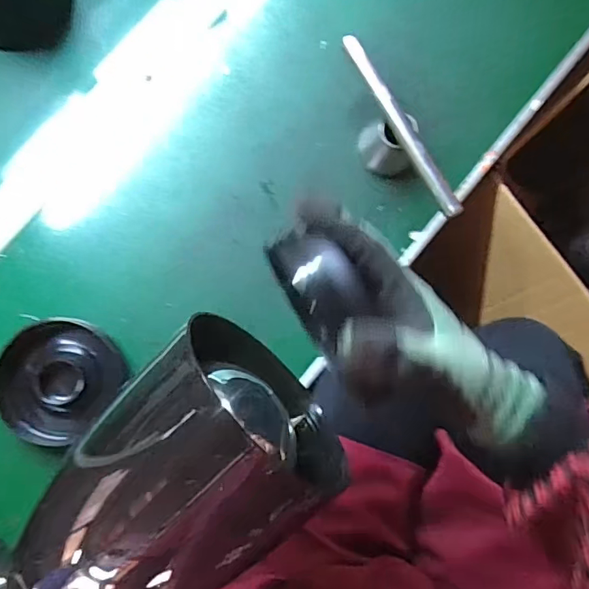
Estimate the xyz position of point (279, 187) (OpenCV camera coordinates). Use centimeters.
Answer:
(-1.7, -11.8, 54.7)

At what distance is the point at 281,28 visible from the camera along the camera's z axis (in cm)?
55.7

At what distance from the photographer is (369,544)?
0.471 meters

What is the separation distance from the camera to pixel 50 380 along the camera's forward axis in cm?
50.2

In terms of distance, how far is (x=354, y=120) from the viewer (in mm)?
548

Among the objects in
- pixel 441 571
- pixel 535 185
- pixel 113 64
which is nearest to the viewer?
pixel 441 571

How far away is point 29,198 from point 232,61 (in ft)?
0.899

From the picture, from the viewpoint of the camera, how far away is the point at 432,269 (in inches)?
25.96

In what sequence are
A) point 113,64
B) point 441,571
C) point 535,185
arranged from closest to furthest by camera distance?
point 441,571 → point 113,64 → point 535,185

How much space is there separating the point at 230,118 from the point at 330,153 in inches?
4.50

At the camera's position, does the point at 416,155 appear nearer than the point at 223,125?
Yes

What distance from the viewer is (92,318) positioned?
509mm

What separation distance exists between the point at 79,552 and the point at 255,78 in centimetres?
47.2

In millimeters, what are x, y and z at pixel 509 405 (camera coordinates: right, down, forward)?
(122, 63, 285)

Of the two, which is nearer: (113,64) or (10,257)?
(10,257)

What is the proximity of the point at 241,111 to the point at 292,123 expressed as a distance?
5.7 cm

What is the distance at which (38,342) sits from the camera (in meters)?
0.499

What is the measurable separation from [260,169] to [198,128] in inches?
3.07

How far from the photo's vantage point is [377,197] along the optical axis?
0.547m

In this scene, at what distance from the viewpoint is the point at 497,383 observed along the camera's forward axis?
0.936ft

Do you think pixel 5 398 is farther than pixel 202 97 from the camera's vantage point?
No

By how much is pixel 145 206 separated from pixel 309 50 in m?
0.250

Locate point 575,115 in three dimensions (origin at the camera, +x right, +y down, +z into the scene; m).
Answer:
(0.485, -0.308, 0.860)
